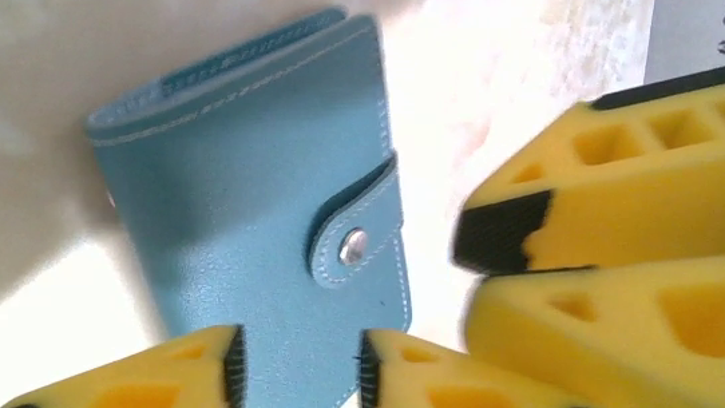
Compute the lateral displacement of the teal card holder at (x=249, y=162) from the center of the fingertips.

Estimate: 0.011 m left.

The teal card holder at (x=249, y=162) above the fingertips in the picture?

Yes.

